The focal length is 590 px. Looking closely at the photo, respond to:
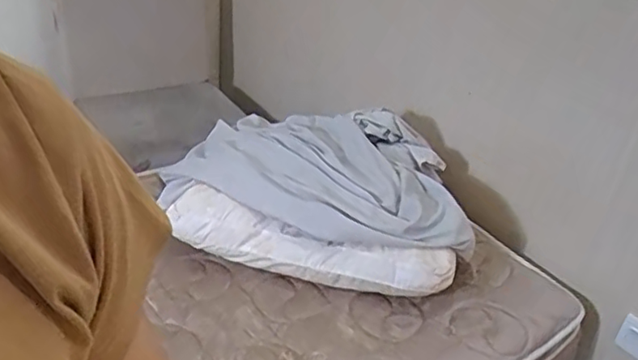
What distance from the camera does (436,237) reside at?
1301mm

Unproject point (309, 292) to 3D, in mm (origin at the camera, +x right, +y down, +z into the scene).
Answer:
(-20, 242, 1286)

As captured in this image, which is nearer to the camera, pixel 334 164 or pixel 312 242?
pixel 312 242

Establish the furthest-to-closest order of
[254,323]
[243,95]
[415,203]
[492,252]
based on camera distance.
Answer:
1. [243,95]
2. [492,252]
3. [415,203]
4. [254,323]

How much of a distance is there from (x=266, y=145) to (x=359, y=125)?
0.25m

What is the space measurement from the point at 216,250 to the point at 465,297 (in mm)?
564

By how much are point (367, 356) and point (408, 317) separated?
15.4 centimetres

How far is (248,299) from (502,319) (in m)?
0.54

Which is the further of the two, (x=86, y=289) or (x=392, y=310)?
(x=392, y=310)

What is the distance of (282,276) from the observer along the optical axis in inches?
51.57

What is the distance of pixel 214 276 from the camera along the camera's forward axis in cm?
132.1

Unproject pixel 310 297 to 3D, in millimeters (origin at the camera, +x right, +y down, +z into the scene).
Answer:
(-18, 252, 1278)

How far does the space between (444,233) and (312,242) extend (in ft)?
0.96

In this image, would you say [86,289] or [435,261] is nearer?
[86,289]

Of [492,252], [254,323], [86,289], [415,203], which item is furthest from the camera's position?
[492,252]

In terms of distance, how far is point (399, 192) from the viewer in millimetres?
1347

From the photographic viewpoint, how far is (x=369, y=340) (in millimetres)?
1169

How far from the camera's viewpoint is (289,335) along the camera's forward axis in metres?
1.18

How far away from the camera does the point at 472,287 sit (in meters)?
1.34

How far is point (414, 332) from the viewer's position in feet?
3.92

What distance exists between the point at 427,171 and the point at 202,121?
91.7 cm

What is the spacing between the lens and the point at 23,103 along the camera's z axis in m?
0.25

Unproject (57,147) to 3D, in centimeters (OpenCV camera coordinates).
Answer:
(-11.2, -1.4, 25.4)
